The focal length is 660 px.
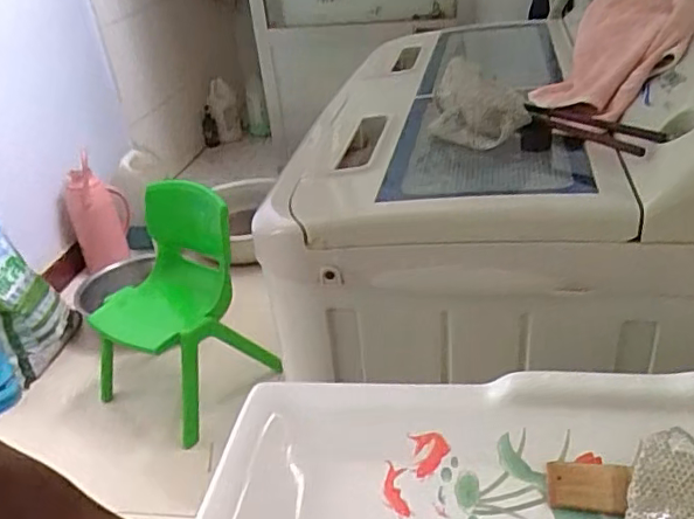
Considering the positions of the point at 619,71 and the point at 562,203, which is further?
the point at 619,71

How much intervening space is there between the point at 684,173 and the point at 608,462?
0.222 metres

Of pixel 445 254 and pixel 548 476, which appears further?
pixel 445 254

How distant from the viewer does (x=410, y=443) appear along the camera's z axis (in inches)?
18.32

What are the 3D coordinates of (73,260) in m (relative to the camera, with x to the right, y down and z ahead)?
(-1.082, 0.003, 2.655)

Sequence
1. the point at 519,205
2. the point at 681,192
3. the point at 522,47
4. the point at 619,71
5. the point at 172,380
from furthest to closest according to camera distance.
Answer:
the point at 172,380
the point at 522,47
the point at 619,71
the point at 519,205
the point at 681,192

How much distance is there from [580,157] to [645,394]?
0.246m

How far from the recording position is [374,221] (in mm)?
563

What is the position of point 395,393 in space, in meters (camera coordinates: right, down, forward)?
(0.037, 0.102, 0.501)

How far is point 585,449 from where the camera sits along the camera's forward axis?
439 mm

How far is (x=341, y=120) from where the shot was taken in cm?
99.4

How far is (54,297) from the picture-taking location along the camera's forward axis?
2.110 metres

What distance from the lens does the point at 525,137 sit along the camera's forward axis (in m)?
0.628

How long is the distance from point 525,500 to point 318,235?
0.274 metres

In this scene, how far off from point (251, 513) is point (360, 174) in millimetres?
347

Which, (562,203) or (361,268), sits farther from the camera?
(361,268)

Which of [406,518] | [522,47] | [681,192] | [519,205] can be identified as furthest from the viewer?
[522,47]

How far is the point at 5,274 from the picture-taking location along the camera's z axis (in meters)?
2.062

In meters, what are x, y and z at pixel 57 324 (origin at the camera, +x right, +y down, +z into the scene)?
(-0.889, 0.200, 2.068)

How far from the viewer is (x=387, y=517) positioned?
422 mm

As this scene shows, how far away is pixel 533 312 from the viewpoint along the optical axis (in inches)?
22.27

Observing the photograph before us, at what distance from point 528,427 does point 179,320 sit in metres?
1.314

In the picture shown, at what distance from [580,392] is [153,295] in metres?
1.455
